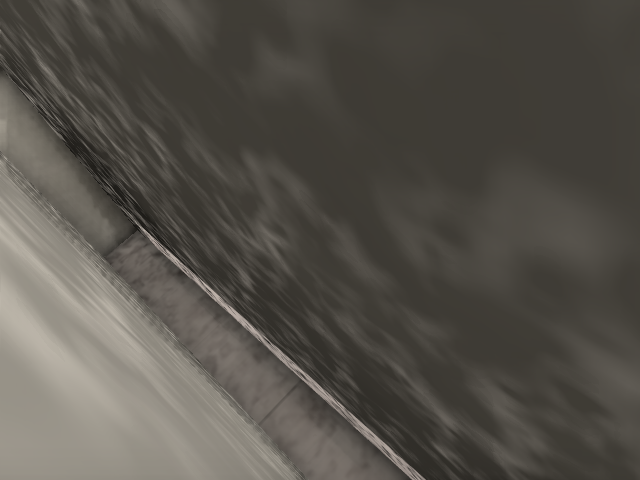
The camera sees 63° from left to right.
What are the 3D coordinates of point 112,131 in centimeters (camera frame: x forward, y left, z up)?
(53.1, 21.3, 11.1)

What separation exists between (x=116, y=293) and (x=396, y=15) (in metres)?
0.313

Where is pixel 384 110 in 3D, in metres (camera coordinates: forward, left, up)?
(0.154, -0.019, 0.039)

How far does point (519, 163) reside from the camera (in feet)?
0.419

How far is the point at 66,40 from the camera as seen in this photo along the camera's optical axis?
39.7cm

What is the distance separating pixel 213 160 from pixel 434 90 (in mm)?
220

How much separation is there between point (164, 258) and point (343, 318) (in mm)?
878

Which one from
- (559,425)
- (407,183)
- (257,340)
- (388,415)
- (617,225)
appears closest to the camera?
(617,225)

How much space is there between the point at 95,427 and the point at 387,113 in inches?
4.67

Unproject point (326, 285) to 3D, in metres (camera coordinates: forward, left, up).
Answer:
(0.339, -0.004, -0.030)

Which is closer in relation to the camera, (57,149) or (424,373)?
(424,373)

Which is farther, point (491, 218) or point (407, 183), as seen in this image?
point (407, 183)

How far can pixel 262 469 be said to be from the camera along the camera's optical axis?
220 mm

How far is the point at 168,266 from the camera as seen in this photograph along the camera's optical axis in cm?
114.4

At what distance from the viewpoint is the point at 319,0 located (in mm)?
141

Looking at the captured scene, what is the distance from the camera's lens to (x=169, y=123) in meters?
0.345

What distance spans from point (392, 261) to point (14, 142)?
1.006 m

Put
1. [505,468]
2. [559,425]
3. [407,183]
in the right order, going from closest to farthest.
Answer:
[407,183] → [559,425] → [505,468]

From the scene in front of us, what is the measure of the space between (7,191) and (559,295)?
26.3 cm

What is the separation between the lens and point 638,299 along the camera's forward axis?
0.130m

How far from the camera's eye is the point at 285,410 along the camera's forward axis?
2.764 ft

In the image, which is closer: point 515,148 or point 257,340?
point 515,148

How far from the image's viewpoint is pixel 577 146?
11.1cm
